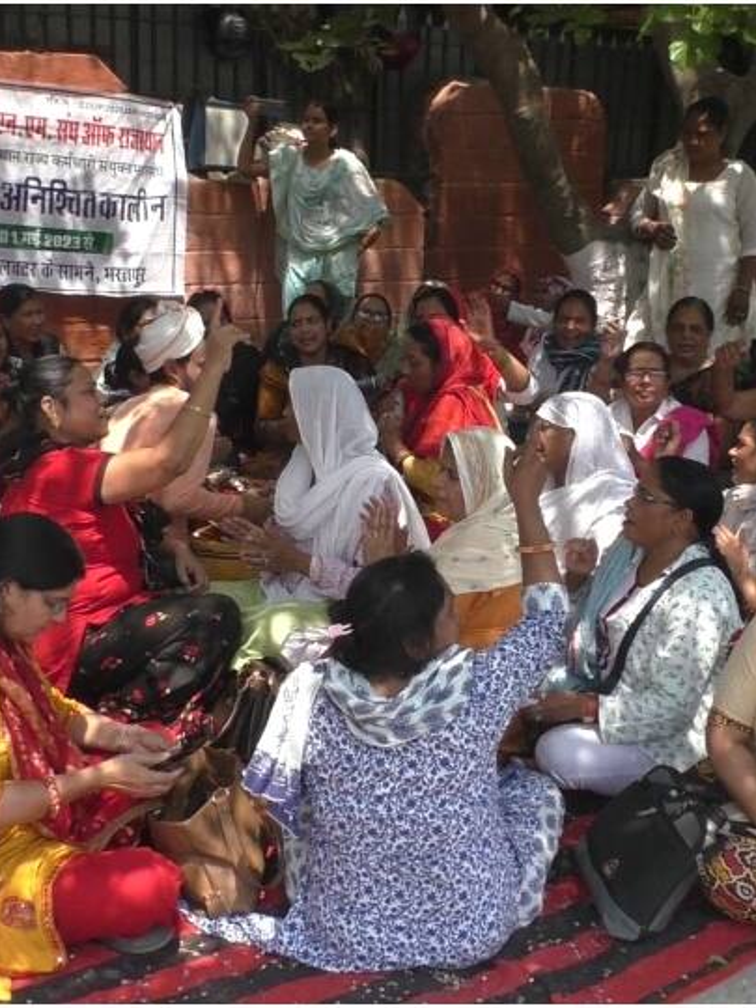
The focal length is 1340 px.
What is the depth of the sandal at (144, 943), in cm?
313.7
